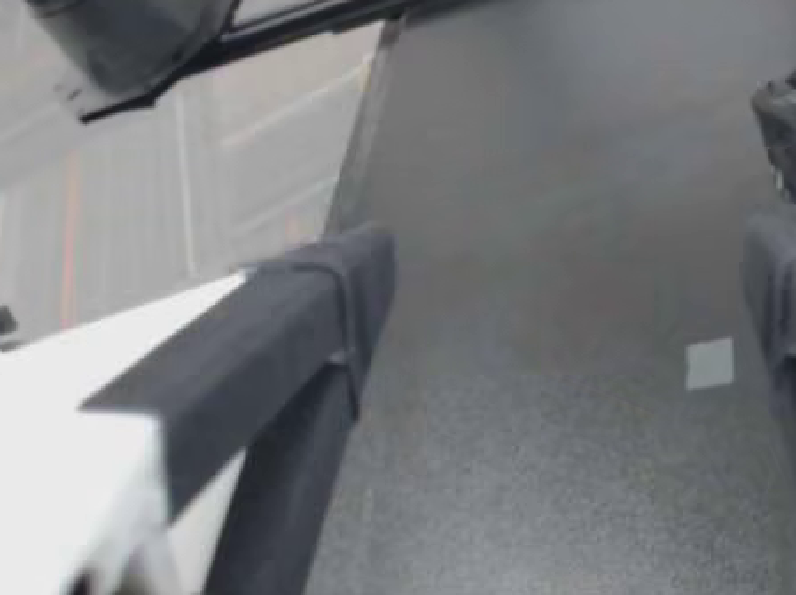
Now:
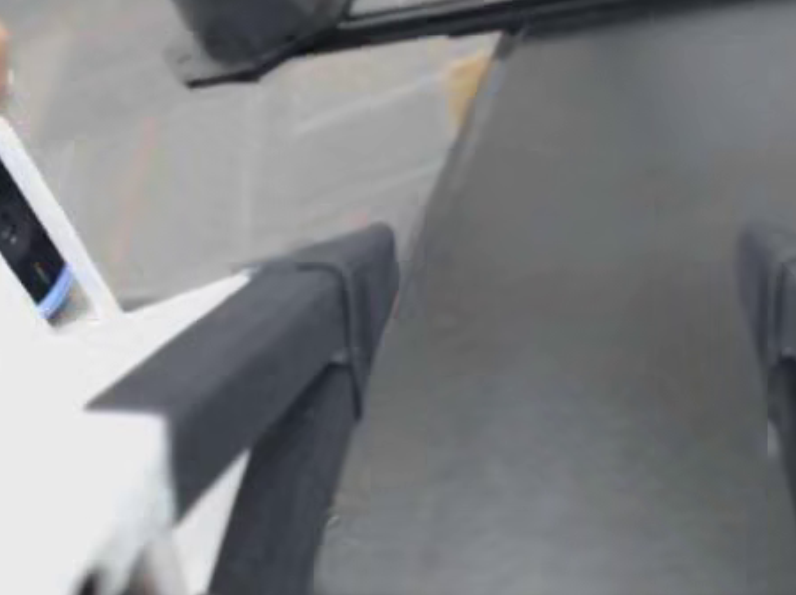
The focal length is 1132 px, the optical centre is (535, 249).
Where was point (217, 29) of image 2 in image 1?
[100, 59]
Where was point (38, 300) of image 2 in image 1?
out of view
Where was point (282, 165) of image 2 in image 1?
[211, 183]
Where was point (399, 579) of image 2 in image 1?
[342, 579]
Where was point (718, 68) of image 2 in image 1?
[598, 26]
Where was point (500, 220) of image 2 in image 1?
[403, 209]
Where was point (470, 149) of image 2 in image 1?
[366, 143]
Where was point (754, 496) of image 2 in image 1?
[673, 443]
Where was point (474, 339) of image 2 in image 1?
[389, 331]
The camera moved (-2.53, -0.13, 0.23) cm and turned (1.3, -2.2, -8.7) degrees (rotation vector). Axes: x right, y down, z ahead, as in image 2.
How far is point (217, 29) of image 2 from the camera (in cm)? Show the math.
Same point in image 1: (100, 59)
Lens distortion: small
Without the rotation = (100, 59) rotated by (-1.3, 2.2, 8.7) degrees = (182, 28)
Parallax in x = 182 - 217 = -35 px
Pixels from centre = 182 - 535 = -353 px
Depth = (focal length * move right - pixels from centre * move ahead) / parallax = (1132 * (-2.53) - (-353) * 0.23) / (-35) = (-2863.96 - (-81.19)) / (-35) = -2782.77 / (-35) = 79.5 cm
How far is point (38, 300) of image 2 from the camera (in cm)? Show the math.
Same point in image 1: out of view, so can't triangulate
Depth by eye: about 35.3 cm
